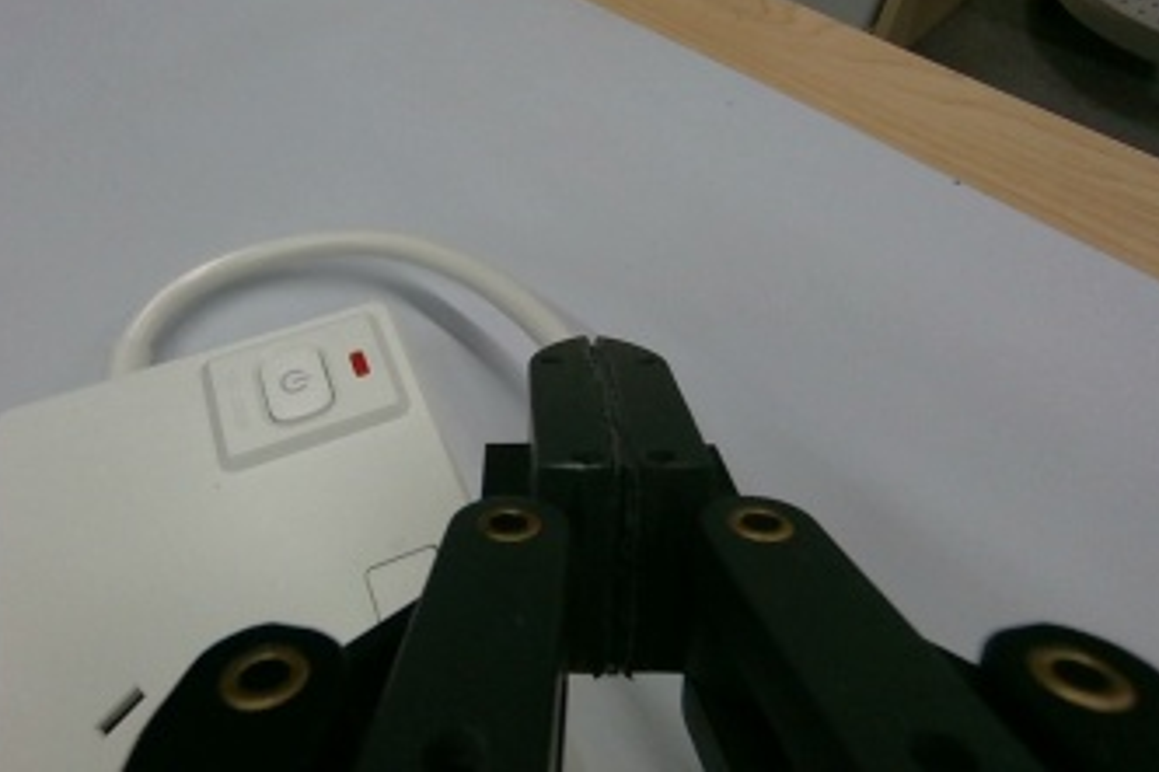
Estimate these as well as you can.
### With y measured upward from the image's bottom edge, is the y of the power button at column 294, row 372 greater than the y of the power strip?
Yes

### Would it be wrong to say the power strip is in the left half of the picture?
No

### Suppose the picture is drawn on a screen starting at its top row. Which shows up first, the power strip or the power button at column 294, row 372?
The power button

